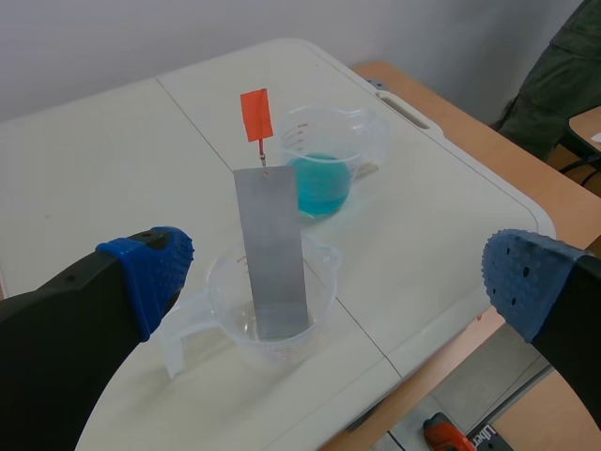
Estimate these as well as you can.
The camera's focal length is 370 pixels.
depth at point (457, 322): 346 millimetres
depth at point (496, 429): 482 millimetres
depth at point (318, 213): 417 millimetres
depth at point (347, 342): 332 millimetres
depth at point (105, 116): 518 millimetres
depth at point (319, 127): 418 millimetres
